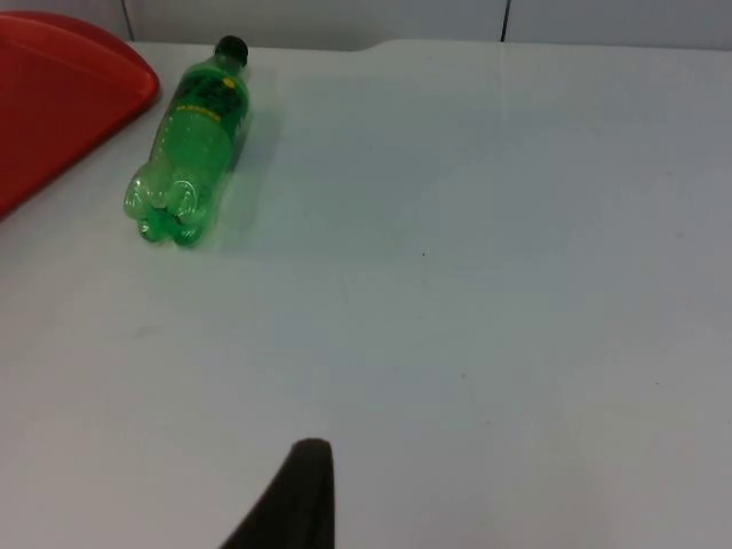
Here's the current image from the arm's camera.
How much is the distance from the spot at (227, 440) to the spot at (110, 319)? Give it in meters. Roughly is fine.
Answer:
Around 0.13 meters, point to point.
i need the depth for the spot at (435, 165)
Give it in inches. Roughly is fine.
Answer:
23 inches or so.
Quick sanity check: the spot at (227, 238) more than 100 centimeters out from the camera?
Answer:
no
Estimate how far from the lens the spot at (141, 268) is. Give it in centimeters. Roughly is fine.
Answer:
Roughly 52 centimeters from the viewpoint.
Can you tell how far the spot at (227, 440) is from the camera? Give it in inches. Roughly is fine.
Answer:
About 17 inches.
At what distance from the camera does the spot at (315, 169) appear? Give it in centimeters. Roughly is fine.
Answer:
Looks like 59 centimeters.
